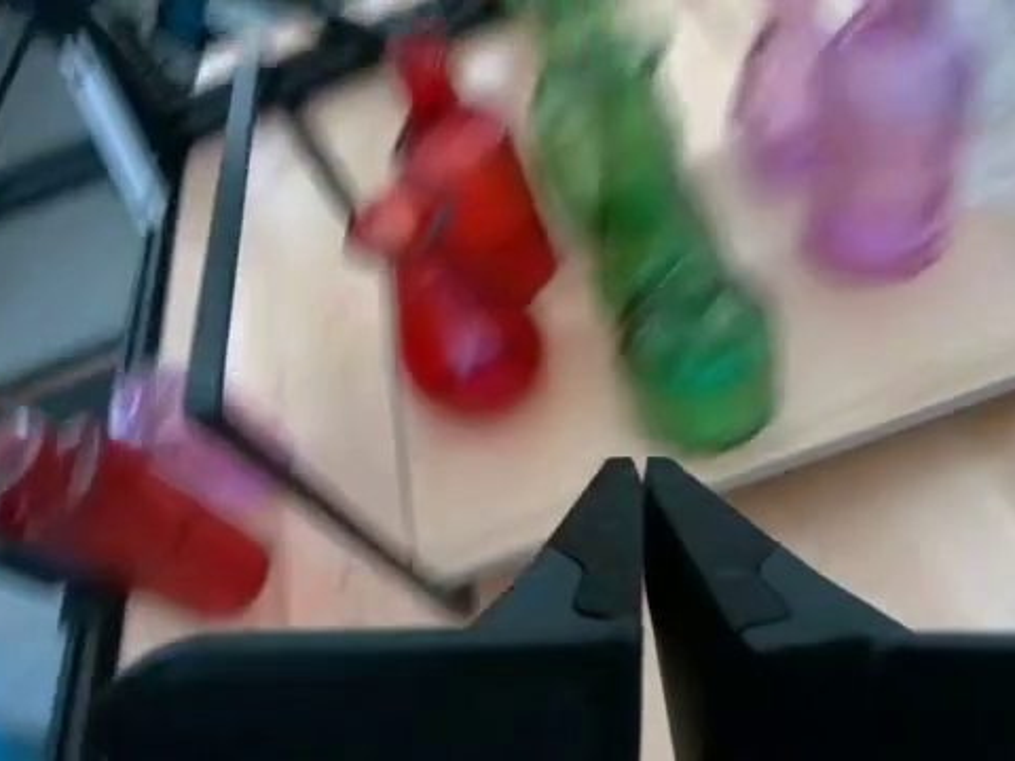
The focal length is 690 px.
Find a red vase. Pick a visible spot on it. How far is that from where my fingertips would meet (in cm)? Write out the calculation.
Where the fingertips would meet: pixel (644, 496), depth ≈ 10.9 cm
Red vase: pixel (457, 151), depth ≈ 29.3 cm
Ahead = object depth - fingertip depth = 29.3 - 10.9 = 18.4 cm
Right of the fingertips ≈ -6.2 cm
Down from the fingertips ≈ -11.6 cm
Straight-line distance = √(ahead² + right² + down²) = √(18.4² + (-6.2)² + (-11.6)²) = 22.6 cm
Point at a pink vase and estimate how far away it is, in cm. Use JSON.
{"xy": [893, 64], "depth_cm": 25.6}
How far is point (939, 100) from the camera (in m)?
0.258
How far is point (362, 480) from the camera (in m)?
0.369
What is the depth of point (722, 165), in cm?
38.4
